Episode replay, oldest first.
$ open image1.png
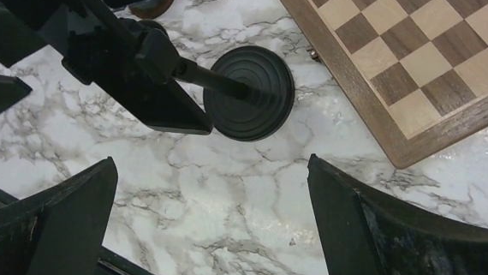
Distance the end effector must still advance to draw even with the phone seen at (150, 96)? About 0.078 metres.
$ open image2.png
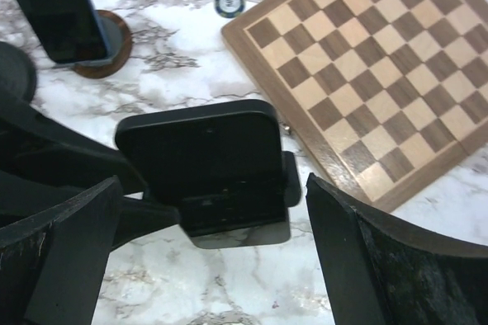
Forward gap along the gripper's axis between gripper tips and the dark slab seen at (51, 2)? About 0.231 metres.
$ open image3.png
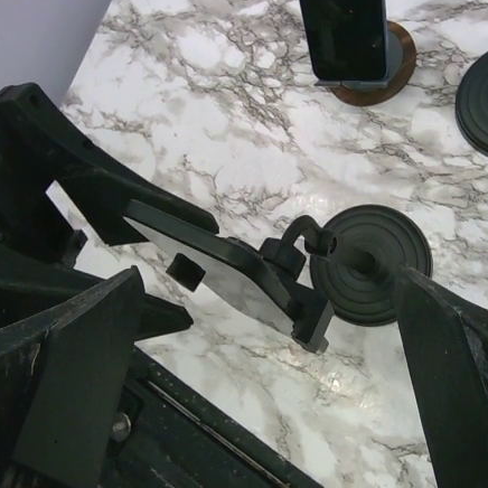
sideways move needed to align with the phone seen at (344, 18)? Right by 0.057 metres.
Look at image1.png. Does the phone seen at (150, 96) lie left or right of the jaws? Left.
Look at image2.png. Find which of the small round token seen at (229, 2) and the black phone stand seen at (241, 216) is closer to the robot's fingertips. The black phone stand.
